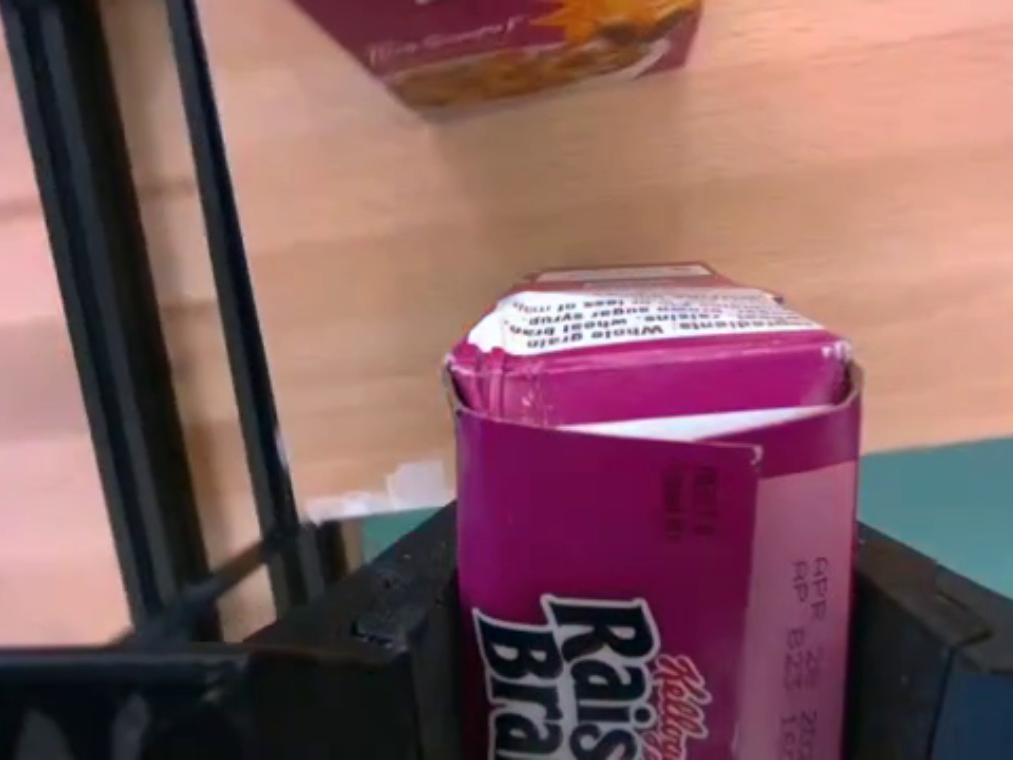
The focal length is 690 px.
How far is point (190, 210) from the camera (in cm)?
24.8
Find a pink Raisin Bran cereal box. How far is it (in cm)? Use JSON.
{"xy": [648, 530], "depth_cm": 6.3}
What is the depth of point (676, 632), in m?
0.065
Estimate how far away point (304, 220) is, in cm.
19.7
